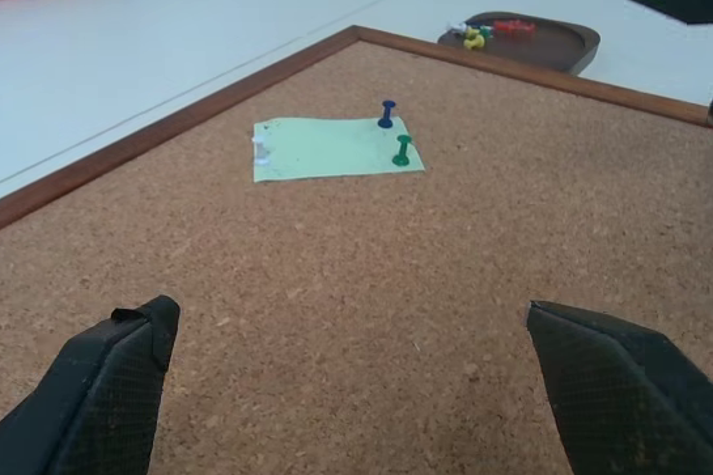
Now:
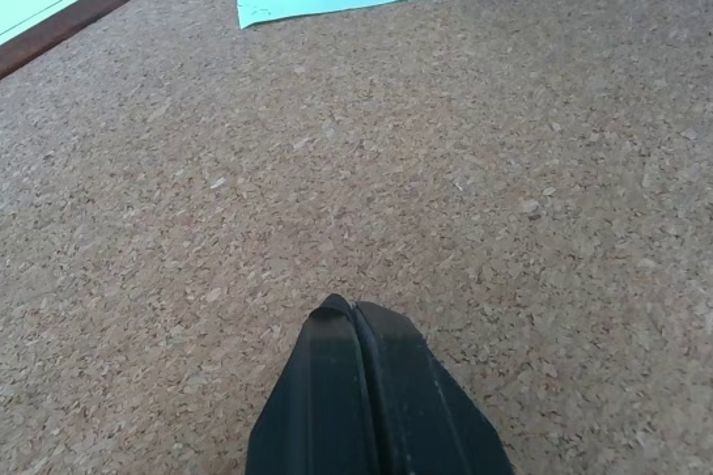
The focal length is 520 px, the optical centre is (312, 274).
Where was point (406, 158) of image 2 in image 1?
[377, 316]
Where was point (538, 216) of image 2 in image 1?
[476, 378]
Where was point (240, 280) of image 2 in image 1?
[234, 410]
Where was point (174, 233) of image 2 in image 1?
[184, 362]
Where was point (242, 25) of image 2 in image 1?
[255, 179]
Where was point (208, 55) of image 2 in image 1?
[225, 203]
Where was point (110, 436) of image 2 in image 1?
out of view
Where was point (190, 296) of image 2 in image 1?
[193, 420]
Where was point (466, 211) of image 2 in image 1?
[421, 368]
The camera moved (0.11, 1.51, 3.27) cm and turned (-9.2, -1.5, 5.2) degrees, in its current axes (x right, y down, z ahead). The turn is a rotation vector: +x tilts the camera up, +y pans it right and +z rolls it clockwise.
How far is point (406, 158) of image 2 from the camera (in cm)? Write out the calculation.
In image 1: (377, 316)
Lens distortion: small
Without the rotation = (377, 316) rotated by (9.2, 1.5, -5.2) degrees = (391, 226)
Shift in y = 226 - 158 = 68 px
Pixels from centre = 226 - 274 = -48 px
Depth = (focal length * move down - pixels from centre * move ahead) / shift = (520 * 1.51 - (-48) * 3.27) / 68 = (785.2 - (-156.96)) / 68 = 942.16 / 68 = 13.9 cm
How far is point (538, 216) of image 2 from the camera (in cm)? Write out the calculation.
In image 1: (476, 378)
Lens distortion: small
Without the rotation = (476, 378) rotated by (9.2, 1.5, -5.2) degrees = (493, 278)
Shift in y = 278 - 216 = 62 px
Pixels from centre = 278 - 274 = 4 px
Depth = (focal length * move down - pixels from centre * move ahead) / shift = (520 * 1.51 - 4 * 3.27) / 62 = (785.2 - 13.08) / 62 = 772.12 / 62 = 12.5 cm
